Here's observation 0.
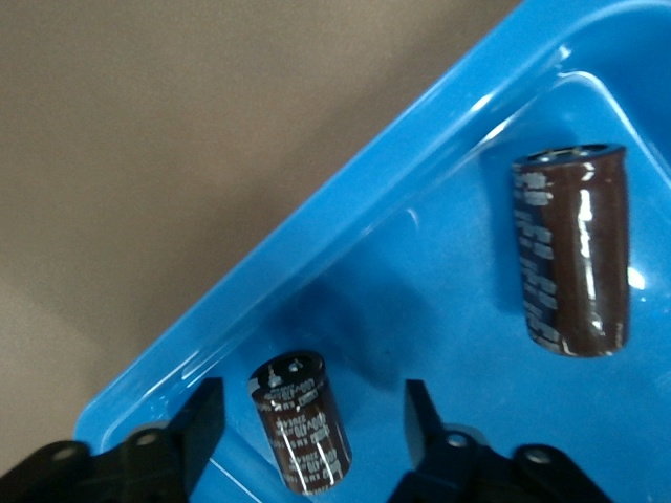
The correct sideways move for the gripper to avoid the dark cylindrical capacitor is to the left.
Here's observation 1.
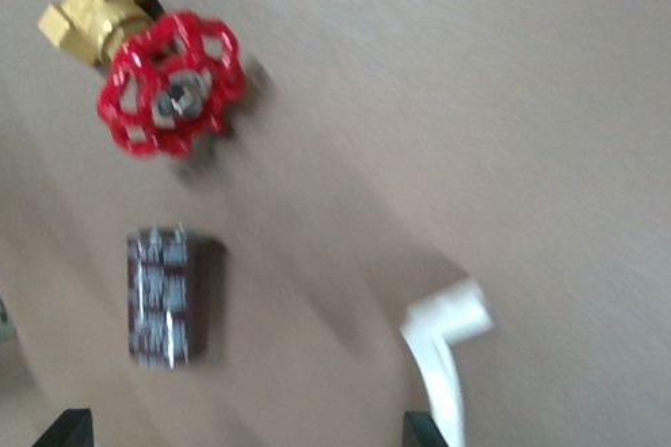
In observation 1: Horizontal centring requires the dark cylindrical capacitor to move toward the right.
